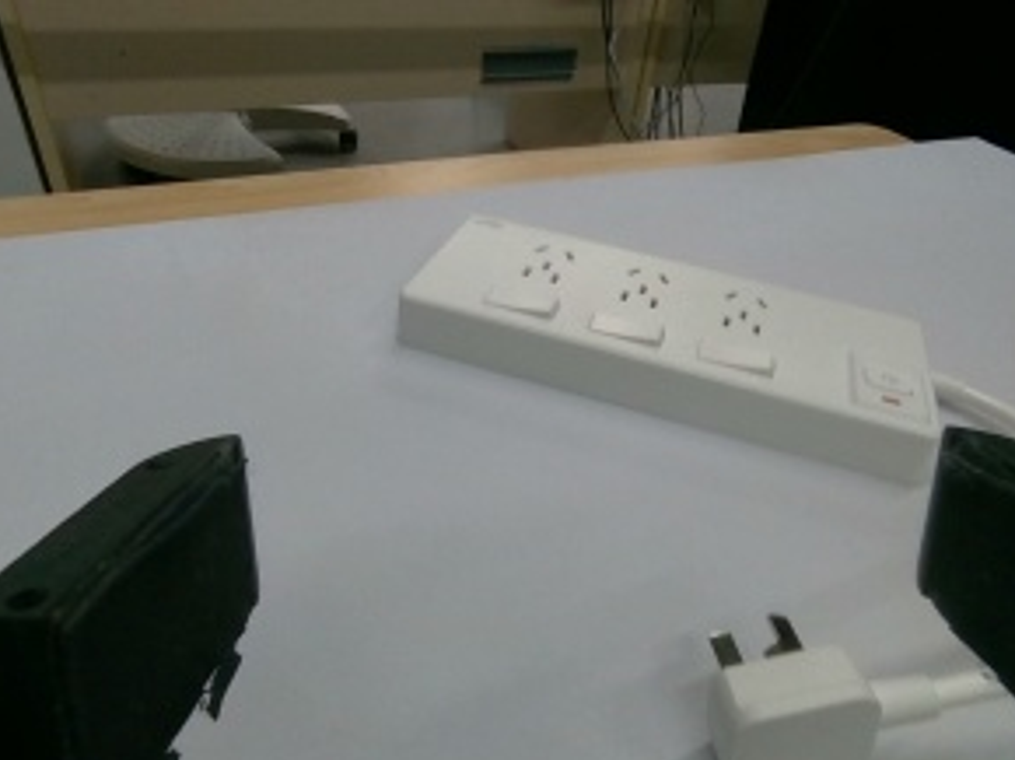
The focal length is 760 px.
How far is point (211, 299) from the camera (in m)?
0.34
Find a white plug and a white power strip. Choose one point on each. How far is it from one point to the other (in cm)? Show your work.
White plug: pixel (799, 709), depth: about 17.1 cm
White power strip: pixel (789, 369), depth: about 29.5 cm
Difference across the image: about 9.5 cm
Depth difference = 29.5 - 17.1 = 12.4 cm
Straight-line distance = sqrt(difference across the image^2 + depth difference^2) = sqrt(9.5^2 + 12.4^2) = 15.6 cm
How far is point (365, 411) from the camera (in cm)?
29.1
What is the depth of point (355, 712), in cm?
19.8
